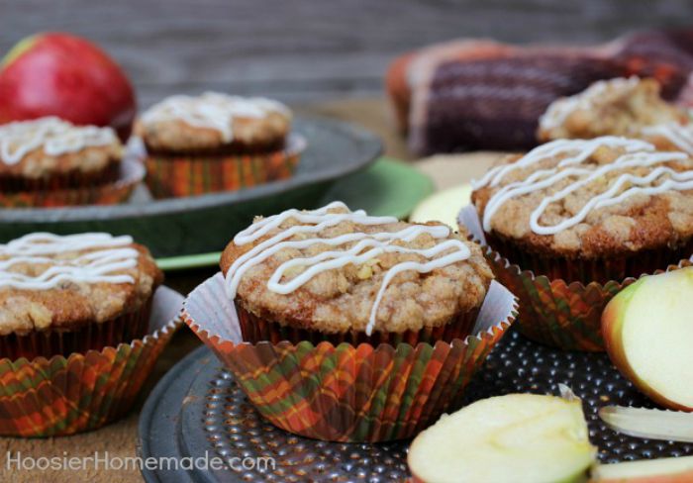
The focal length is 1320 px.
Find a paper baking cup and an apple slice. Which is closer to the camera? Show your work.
Paper baking cup: at (348, 371), depth ≈ 31.2 cm
Apple slice: at (443, 206), depth ≈ 45.3 cm
Depths: 31.2 < 45.3
Closer: paper baking cup
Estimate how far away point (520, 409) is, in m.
0.298
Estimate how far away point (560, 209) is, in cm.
36.0
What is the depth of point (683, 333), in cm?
32.1
